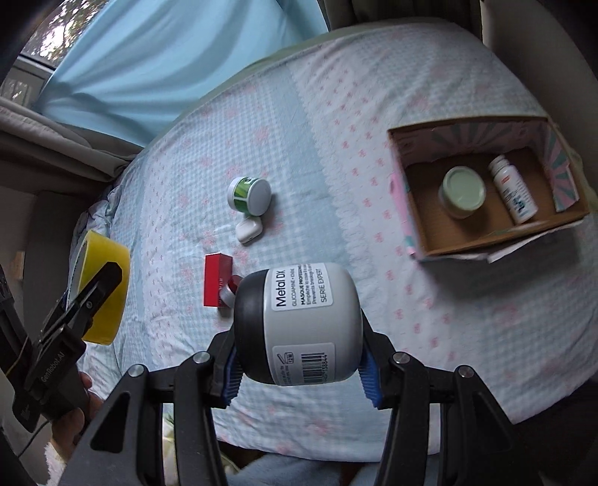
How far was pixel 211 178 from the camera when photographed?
505 mm

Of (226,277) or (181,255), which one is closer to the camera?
(226,277)

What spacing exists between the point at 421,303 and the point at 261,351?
0.988 ft

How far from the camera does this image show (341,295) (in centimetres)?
7.8

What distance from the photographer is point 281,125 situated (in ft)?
1.460

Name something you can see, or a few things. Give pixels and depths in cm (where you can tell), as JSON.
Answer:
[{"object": "white bottle", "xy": [512, 189]}, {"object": "pale-lidded jar", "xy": [462, 191], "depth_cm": 25.1}, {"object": "grey-and-black jar", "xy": [299, 325], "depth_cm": 7.2}]

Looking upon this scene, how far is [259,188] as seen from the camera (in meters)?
0.392

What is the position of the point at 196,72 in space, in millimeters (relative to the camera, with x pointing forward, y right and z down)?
(659, -434, -772)

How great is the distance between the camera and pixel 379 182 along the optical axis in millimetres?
349

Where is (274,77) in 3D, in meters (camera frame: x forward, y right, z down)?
(0.477, -0.065, -0.478)

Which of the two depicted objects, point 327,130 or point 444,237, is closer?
point 444,237

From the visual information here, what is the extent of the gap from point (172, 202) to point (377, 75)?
61.4 cm

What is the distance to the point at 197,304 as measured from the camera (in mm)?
471

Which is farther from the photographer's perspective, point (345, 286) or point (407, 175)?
point (407, 175)

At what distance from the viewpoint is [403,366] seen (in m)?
0.066

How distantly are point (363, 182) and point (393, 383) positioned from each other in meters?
0.349

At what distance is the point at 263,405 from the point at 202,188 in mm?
508

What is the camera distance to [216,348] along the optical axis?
0.260ft
